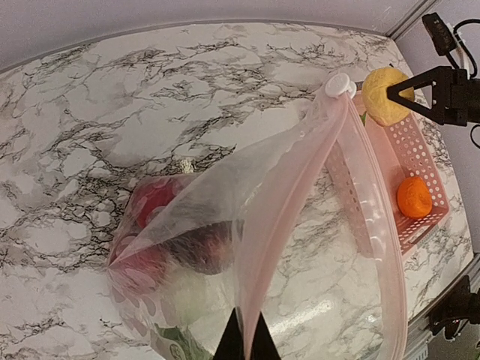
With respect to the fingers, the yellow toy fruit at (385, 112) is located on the right.
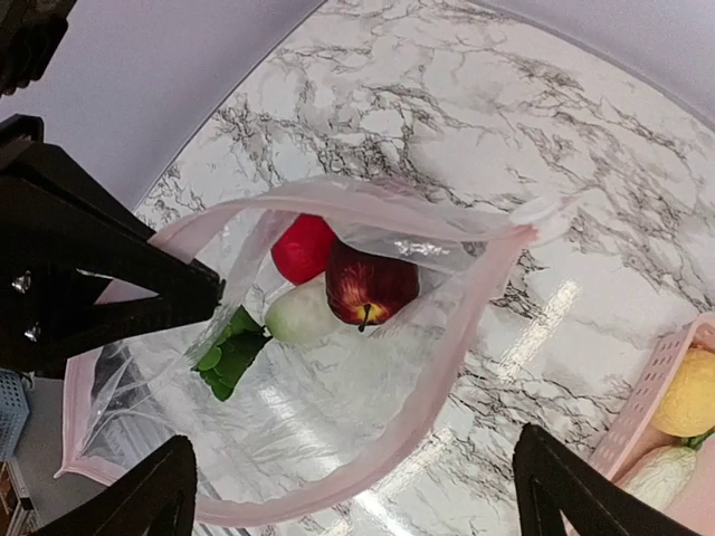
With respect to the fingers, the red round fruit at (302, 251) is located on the left.
